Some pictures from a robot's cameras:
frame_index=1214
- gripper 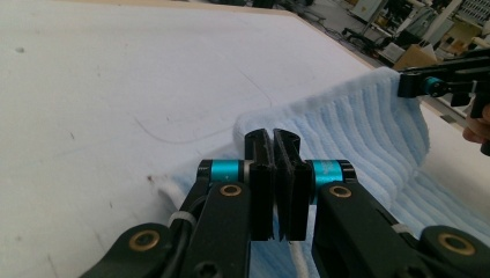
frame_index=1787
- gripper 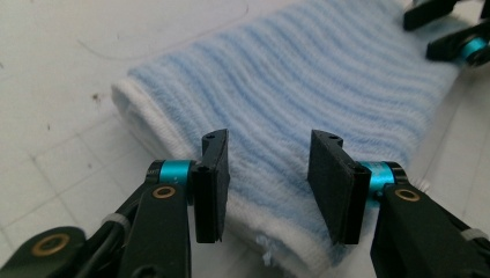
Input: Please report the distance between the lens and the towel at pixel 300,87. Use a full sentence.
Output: By my estimate, the towel at pixel 300,87 is 16.0 centimetres from the camera.
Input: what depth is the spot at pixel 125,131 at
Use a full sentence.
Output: The camera is separated from the spot at pixel 125,131 by 12.8 centimetres.
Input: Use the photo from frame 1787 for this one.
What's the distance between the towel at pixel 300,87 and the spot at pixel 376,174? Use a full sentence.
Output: Taking depth into account, the towel at pixel 300,87 and the spot at pixel 376,174 are 9.4 centimetres apart.
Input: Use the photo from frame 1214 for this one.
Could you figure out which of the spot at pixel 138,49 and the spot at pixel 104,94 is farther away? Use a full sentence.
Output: Depth comparison of the spot at pixel 138,49 and the spot at pixel 104,94: the farther is the spot at pixel 138,49.
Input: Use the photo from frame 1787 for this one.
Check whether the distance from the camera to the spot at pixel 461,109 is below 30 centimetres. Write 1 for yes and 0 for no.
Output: 1
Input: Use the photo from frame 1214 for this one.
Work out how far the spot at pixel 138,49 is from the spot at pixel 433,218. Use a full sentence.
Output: Taking depth into account, the spot at pixel 138,49 and the spot at pixel 433,218 are 33.0 centimetres apart.
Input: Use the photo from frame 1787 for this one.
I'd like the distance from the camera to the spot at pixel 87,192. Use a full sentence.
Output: The z-distance from the camera to the spot at pixel 87,192 is 10.7 centimetres.
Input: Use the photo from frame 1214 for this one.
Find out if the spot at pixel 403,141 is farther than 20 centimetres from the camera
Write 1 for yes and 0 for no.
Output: 1
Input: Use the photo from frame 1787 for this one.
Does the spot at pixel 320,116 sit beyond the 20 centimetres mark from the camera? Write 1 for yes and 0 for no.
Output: 0
